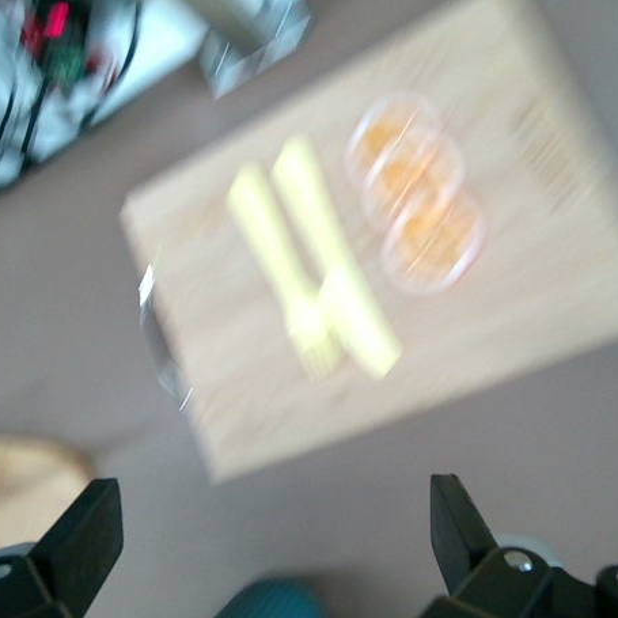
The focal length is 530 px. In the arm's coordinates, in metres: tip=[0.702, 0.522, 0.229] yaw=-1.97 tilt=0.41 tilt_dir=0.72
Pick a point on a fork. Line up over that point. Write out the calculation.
Fork: pixel (251, 207)
Where the gripper would land: (408, 393)
Gap right in the picture ≈ -0.119 m
Gap up in the picture ≈ 0.143 m
Picture right, in the arm's axes = (cos(yaw), sin(yaw)) = (cos(-1.97), sin(-1.97)) = (-0.389, -0.921)
Picture up, in the arm's axes = (-sin(yaw), cos(yaw)) = (0.921, -0.389)
Move = gap right × picture right + gap up × picture up = -0.119 × (-0.389, -0.921) + 0.143 × (0.921, -0.389) = (0.178, 0.054) m
Goal = tip + move = (0.702, 0.522) + (0.178, 0.054) = (0.880, 0.576) m
Length of the move = √(0.178² + 0.054²) = 0.186 m
Already lined up (within 0.02 m)? 0.186 ≥ 0.02, so no
